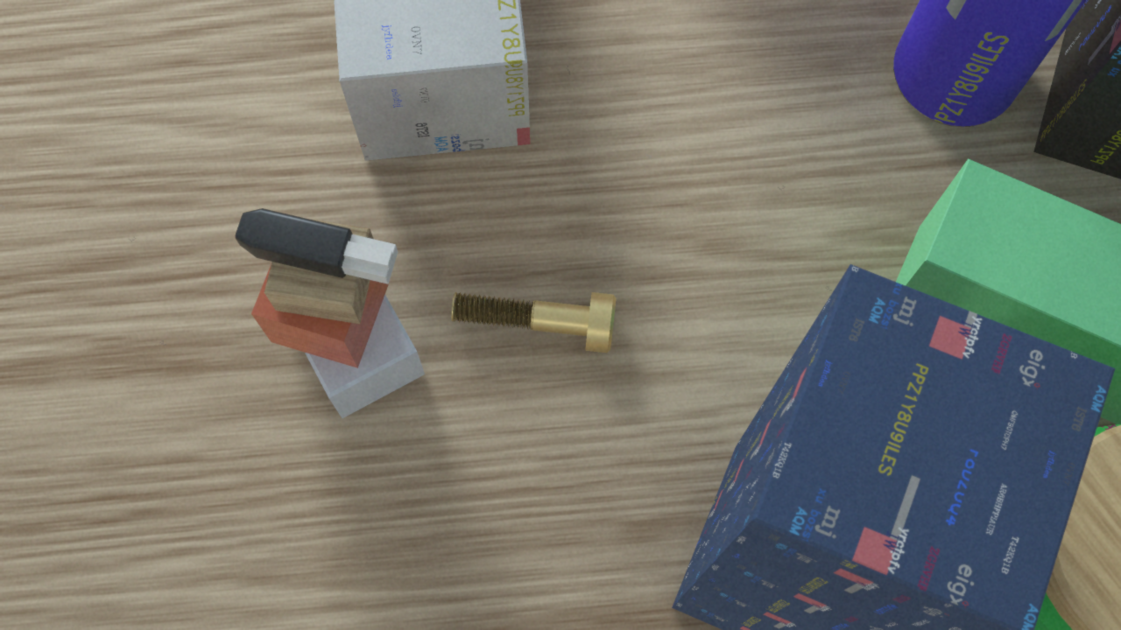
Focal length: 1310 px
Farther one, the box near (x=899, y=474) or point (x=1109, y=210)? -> point (x=1109, y=210)
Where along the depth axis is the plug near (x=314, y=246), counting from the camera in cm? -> 42.0
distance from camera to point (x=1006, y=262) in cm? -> 45.8
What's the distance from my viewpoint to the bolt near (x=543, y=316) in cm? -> 50.3
